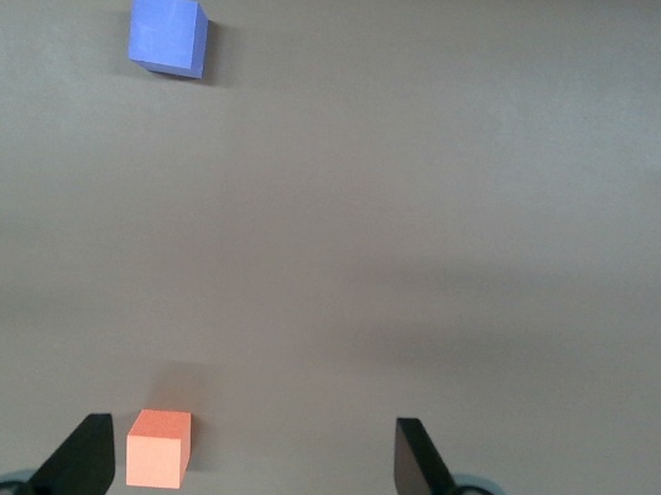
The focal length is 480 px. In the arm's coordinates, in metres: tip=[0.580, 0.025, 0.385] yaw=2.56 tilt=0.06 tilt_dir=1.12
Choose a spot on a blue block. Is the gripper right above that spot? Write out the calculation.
Blue block: pixel (167, 24)
Where the gripper would land: (274, 244)
Offset right in the picture ≈ -0.093 m
Offset up in the picture ≈ 0.219 m
Picture right, in the arm's axes = (cos(yaw), sin(yaw)) = (cos(2.56), sin(2.56)) = (-0.836, 0.549)
Picture up, in the arm's axes = (-sin(yaw), cos(yaw)) = (-0.549, -0.836)
Move = offset right · picture right + offset up · picture up = -0.093 · (-0.836, 0.549) + 0.219 · (-0.549, -0.836) = (-0.042, -0.234) m
Goal = tip + move = (0.580, 0.025) + (-0.042, -0.234) = (0.538, -0.209) m
Length of the move = √((-0.042)² + (-0.234)²) = 0.238 m
Lined up (within 0.02 m)? 0.238 ≥ 0.02, so no
